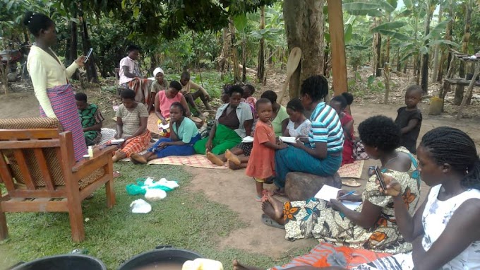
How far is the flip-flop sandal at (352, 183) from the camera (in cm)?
442.2
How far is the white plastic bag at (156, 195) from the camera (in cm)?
396.7
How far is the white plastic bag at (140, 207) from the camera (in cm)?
368.6
